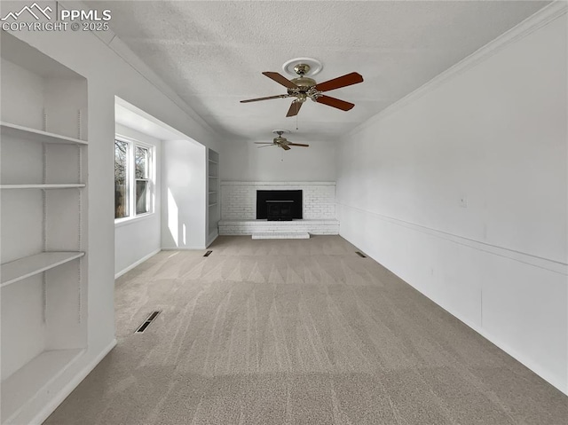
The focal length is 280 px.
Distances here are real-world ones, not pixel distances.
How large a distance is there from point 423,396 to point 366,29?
8.77 feet

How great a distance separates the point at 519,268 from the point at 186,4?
3.16 m

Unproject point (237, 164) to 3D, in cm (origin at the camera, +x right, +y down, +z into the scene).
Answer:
(-133, -137, 812)

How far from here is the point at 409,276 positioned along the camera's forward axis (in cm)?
396

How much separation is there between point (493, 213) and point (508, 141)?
2.01 feet

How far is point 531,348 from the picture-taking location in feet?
7.01

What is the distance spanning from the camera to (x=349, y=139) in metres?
6.90

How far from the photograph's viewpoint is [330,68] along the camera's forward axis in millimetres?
2975

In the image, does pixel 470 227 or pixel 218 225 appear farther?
pixel 218 225

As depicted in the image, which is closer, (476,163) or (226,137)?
(476,163)

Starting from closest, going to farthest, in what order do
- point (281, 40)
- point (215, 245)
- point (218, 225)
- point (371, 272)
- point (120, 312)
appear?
point (281, 40)
point (120, 312)
point (371, 272)
point (215, 245)
point (218, 225)

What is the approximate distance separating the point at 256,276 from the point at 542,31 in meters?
3.89

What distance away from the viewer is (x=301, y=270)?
4590 mm

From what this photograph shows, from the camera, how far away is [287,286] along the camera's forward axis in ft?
12.6

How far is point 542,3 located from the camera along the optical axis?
6.36 ft

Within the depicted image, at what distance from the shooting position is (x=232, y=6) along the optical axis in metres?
1.96

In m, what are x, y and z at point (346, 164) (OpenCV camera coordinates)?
(1.58, -1.21, 7.16)

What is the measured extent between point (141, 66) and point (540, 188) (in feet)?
11.8

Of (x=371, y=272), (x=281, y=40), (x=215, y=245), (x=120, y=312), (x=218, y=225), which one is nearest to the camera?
(x=281, y=40)

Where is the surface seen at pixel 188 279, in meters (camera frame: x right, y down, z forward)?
(-1.37, 0.97, 4.08)

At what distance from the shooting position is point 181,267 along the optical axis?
15.4 ft

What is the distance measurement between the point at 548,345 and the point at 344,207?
5511 millimetres
